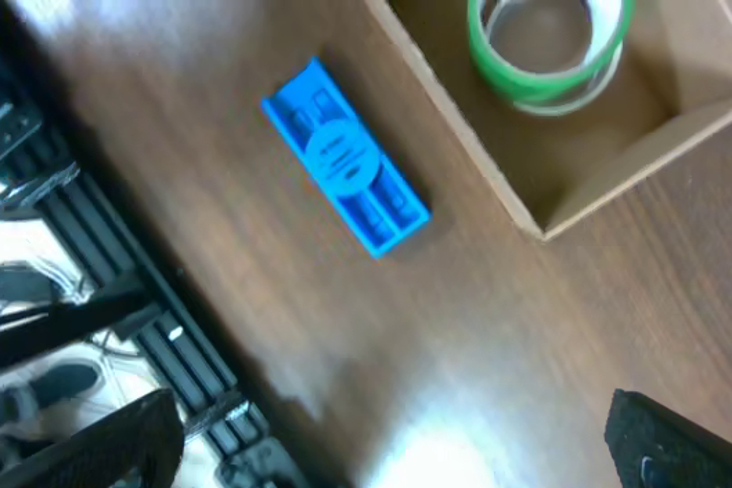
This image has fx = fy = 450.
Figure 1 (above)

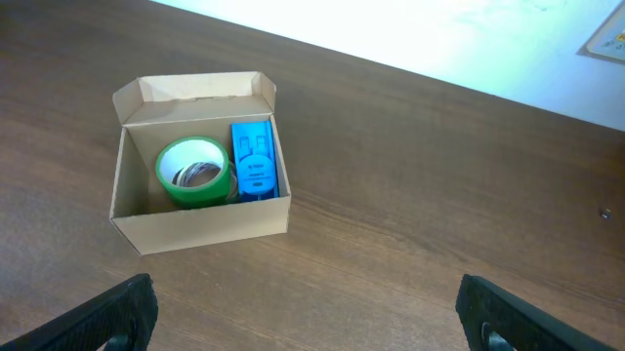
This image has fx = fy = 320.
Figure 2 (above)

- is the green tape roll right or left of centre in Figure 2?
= left
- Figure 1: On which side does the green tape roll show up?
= right
